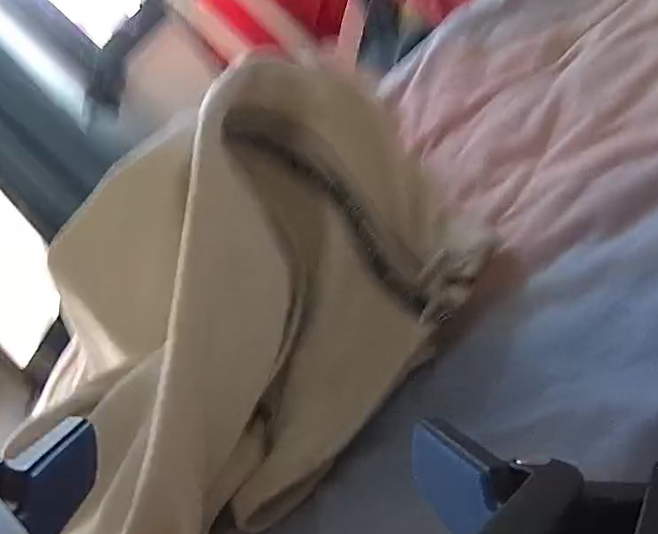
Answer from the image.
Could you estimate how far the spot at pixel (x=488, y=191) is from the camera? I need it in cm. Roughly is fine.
approx. 42 centimetres

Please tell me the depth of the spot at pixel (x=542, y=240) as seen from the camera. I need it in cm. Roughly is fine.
approx. 34 centimetres

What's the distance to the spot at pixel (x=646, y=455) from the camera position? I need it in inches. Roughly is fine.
approx. 8 inches

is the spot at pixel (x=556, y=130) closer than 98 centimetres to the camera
yes

